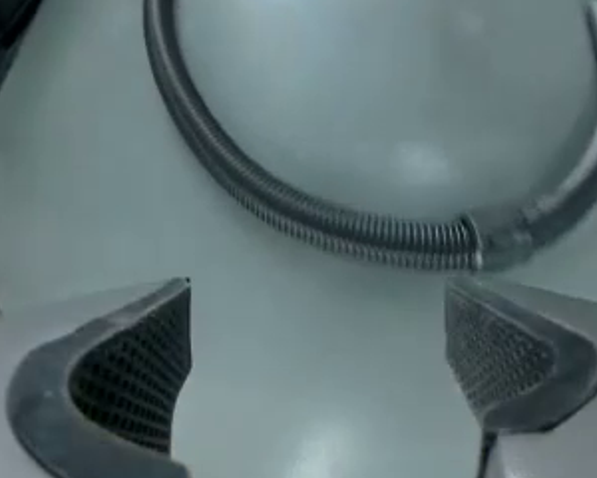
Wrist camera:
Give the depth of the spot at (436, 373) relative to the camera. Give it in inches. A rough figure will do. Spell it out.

eleven inches

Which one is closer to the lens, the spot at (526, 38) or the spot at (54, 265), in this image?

the spot at (526, 38)

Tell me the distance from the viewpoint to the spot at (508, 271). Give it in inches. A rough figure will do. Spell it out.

ten inches

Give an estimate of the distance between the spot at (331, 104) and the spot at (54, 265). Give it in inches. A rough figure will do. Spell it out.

seventeen inches

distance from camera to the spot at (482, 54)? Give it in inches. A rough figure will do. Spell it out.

nine inches

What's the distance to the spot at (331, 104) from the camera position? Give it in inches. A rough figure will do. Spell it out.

eleven inches

